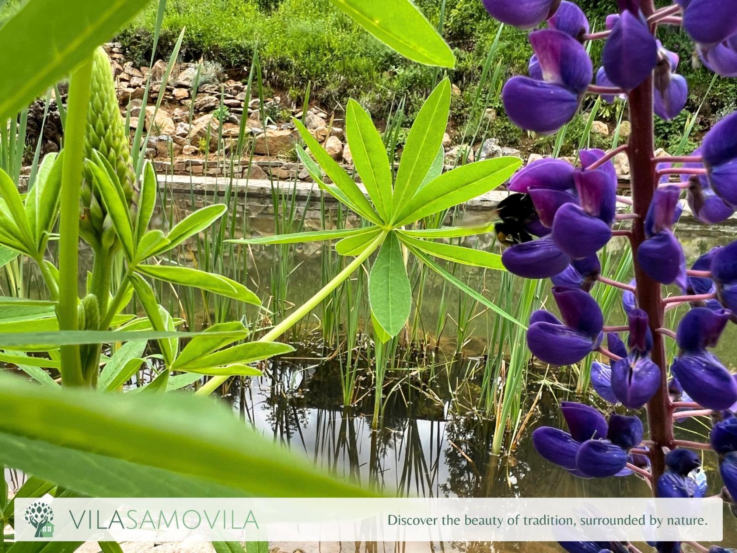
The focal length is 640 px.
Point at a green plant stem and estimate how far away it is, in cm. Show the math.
Position in the image: (73, 219)
Edge pixels: (66, 385), (84, 62)
Size in the image = sqrt((84 - 66)**2 + (385 - 62)**2) = 324 px
Physical size ~ 12.5 cm
Distance = focal length * physical size / size in the image = 640 * 12.5 / 324 = 24.7 cm
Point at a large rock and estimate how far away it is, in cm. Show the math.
Position in the image: (275, 142)
Edge pixels: (253, 146), (297, 135)
Size in the image = sqrt((297 - 253)**2 + (146 - 135)**2) = 45 px
Physical size ~ 30.6 cm
Distance = focal length * physical size / size in the image = 640 * 30.6 / 45 = 435.2 cm
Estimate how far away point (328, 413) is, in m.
1.28
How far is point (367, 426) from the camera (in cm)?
124.0
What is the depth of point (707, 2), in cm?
31.2
